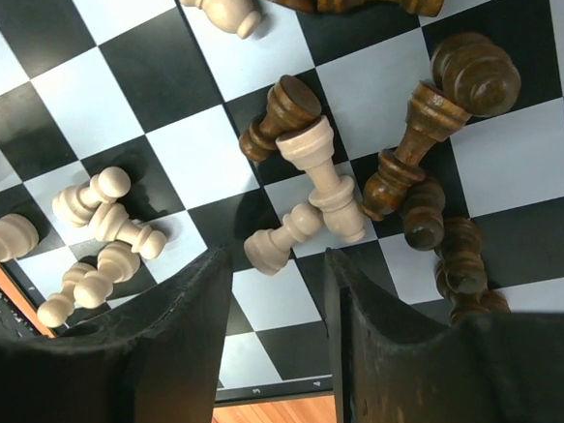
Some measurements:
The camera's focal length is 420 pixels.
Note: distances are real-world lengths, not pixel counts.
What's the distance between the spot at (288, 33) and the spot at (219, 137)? 0.042 metres
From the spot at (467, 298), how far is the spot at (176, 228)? 0.107 metres
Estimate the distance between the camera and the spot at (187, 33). 0.127 metres
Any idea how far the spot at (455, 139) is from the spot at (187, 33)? 0.089 metres
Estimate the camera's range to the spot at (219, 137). 0.142 metres
